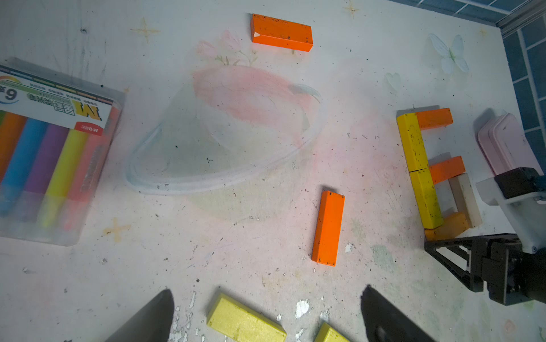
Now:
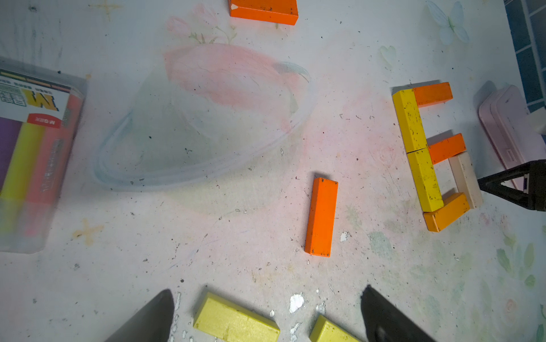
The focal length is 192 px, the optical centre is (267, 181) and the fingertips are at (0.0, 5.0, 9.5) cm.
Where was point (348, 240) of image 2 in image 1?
[352, 252]
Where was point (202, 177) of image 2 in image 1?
[221, 185]
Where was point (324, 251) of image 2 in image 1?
[330, 260]
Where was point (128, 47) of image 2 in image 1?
[162, 66]
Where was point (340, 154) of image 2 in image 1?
[347, 169]
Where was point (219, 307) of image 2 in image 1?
[231, 308]
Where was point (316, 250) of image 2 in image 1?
[322, 258]
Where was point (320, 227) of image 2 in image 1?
[327, 237]
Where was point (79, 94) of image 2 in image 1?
[118, 106]
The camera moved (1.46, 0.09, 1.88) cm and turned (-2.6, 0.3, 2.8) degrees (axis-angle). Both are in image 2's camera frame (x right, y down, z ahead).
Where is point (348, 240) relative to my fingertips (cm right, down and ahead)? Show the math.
Same point in image 1: (352, 252)
Lens distortion: small
Corrected for the turn = (352, 252) rotated by (2.6, -0.3, -2.8) degrees = (353, 238)
Disparity in x = 353 - 348 = 5 px, too small to triangulate
Depth ≈ 25.8 cm
Right of the camera ≈ 10.9 cm
Down from the camera ≈ 7.5 cm
Offset = (right, down, depth) - fingertips = (10.9, 7.5, 25.8) - (0.0, 5.0, 9.5) = (10.9, 2.5, 16.3) cm
Between the fingers? no
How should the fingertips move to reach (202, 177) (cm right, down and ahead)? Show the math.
Same point in image 1: (221, 185)
Lens distortion: small
Corrected for the turn = (221, 185) rotated by (2.6, -0.3, -2.8) degrees = (220, 179)
Disparity in x = 220 - 202 = 18 px
Pixels from centre = 220 - 267 = -47 px
Depth = (focal length × move right - pixels from centre × move ahead) / disparity = (192 × 1.46 - (-47) × 1.88) / 18 = (280.32 - (-88.36)) / 18 = 368.68 / 18 = 20.5 cm
Right of the camera = (x - centre x) × depth / focal length = (202 - 267) × 20.5 / 192 = -6.9 cm
Down from the camera = (y - centre y) × depth / focal length = (177 - 181) × 20.5 / 192 = -0.4 cm
Offset = (right, down, depth) - fingertips = (-6.9, -0.4, 20.5) - (0.0, 5.0, 9.5) = (-6.9, -5.4, 11.0) cm
Between the fingers? no
